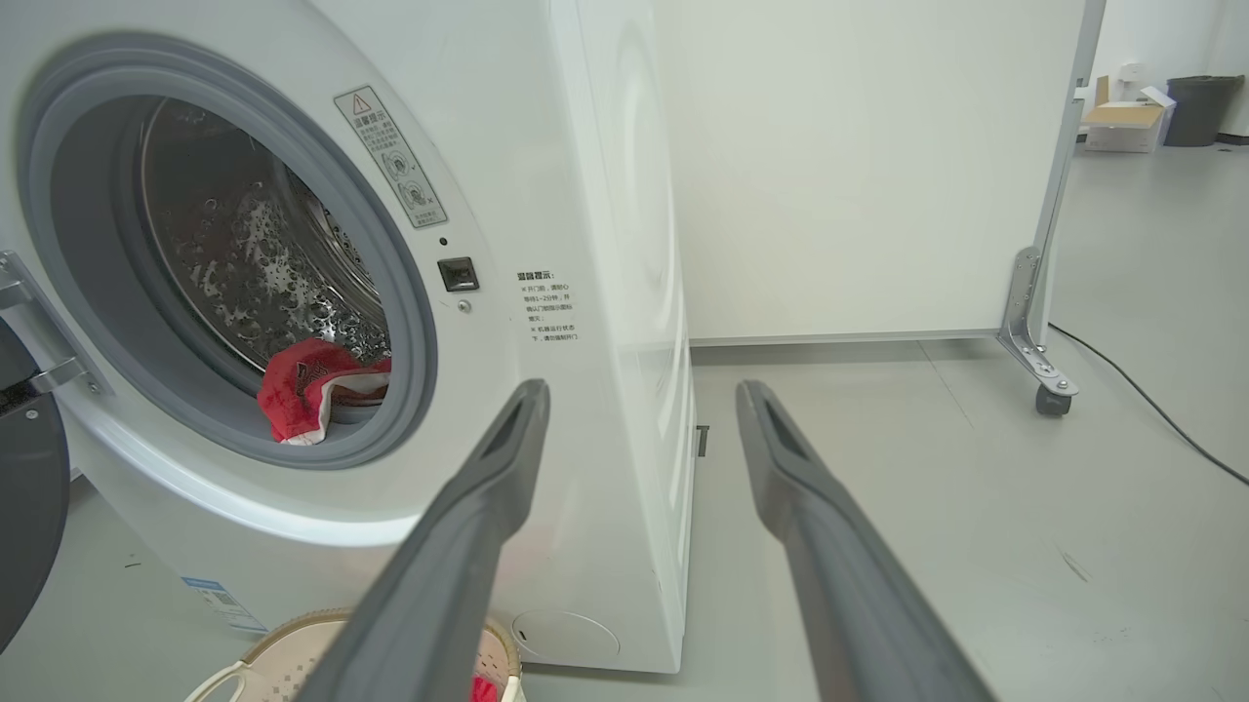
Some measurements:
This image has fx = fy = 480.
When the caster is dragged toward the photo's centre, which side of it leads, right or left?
Left.
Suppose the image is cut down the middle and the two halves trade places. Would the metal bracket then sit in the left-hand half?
Yes.
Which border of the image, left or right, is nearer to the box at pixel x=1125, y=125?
Right.
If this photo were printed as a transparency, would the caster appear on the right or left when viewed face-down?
Left.
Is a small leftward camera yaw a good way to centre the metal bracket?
No.
